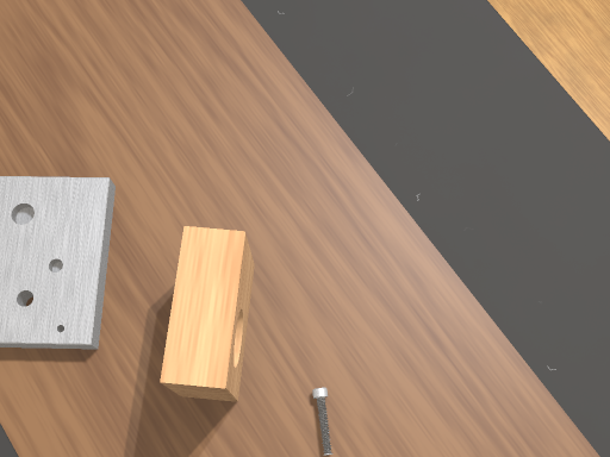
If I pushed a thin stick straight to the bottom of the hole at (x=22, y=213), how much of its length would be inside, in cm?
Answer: roughly 0.7 cm
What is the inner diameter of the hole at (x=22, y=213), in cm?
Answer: roughly 1.3 cm
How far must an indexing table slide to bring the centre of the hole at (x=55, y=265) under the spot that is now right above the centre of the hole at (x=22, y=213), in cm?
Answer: roughly 3.7 cm
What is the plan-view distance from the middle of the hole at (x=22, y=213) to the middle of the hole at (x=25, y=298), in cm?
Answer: roughly 4.8 cm
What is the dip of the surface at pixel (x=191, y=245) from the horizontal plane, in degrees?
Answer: roughly 0°
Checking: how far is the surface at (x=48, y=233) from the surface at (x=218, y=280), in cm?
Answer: roughly 11.6 cm
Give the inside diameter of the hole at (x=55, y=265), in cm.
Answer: roughly 0.8 cm
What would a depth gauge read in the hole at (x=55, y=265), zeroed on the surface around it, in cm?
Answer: roughly 0.6 cm
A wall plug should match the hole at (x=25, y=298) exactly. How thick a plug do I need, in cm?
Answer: roughly 0.9 cm
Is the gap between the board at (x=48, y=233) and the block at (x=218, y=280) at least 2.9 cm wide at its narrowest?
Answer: yes
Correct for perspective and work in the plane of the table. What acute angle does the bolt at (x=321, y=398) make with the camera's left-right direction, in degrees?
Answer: roughly 83°
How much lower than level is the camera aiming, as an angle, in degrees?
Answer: roughly 71°
